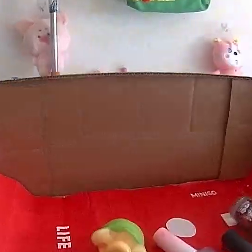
Input: Now determine: pixel (154, 208) or pixel (68, 28), which is farther from the camera?
Options: pixel (154, 208) | pixel (68, 28)
Output: pixel (68, 28)
Input: I want to know how far pixel (148, 45) is from the camera.
Options: 753 mm | 1154 mm | 1767 mm | 2706 mm
Output: 1154 mm
Input: Length of the straight line joining pixel (15, 215) and pixel (6, 28)?
Options: 987 mm | 477 mm
Output: 987 mm
Input: I'd like the distance from the camera to pixel (113, 58).
Options: 1898 mm | 1147 mm | 694 mm | 419 mm
Output: 1147 mm
Input: Is pixel (15, 215) further away from the camera than pixel (61, 166)?
Options: No | Yes
Output: No
